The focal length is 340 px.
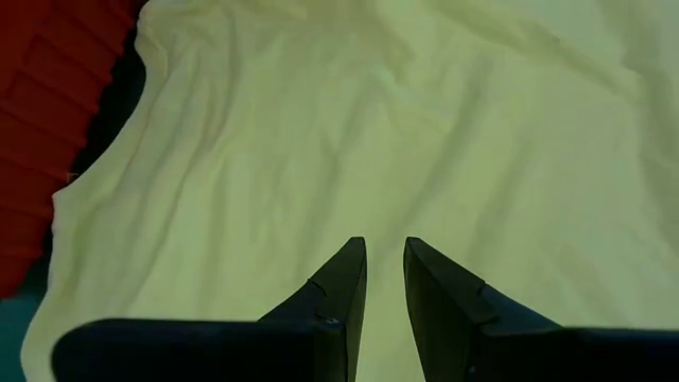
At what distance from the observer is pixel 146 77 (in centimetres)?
32.7

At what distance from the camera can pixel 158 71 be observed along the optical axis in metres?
0.327

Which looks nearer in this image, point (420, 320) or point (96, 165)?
point (420, 320)

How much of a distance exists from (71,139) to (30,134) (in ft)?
0.096

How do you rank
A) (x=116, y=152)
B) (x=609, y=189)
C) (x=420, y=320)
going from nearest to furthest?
(x=420, y=320) → (x=609, y=189) → (x=116, y=152)

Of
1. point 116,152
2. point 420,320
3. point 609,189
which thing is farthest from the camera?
point 116,152

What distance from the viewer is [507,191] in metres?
0.229

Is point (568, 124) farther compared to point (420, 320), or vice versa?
point (568, 124)

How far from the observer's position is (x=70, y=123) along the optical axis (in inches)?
10.97

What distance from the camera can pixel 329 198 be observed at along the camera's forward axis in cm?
25.7

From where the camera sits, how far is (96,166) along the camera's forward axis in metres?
0.292

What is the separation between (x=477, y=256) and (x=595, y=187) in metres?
0.088

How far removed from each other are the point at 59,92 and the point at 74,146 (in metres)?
0.044

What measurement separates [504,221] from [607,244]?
0.059 m

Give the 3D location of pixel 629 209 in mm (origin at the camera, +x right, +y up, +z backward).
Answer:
(178, -9, -211)

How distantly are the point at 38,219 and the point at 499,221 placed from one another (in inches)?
13.53

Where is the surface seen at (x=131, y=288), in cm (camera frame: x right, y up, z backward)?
(-16.7, -7.4, -26.9)

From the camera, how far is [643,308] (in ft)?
0.630

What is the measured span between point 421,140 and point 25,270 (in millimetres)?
324

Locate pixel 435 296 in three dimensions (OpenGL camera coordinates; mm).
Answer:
(20, -22, -75)

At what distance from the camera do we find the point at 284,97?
297 mm

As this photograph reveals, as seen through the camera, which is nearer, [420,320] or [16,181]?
[420,320]

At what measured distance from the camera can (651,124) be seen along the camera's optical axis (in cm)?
22.4
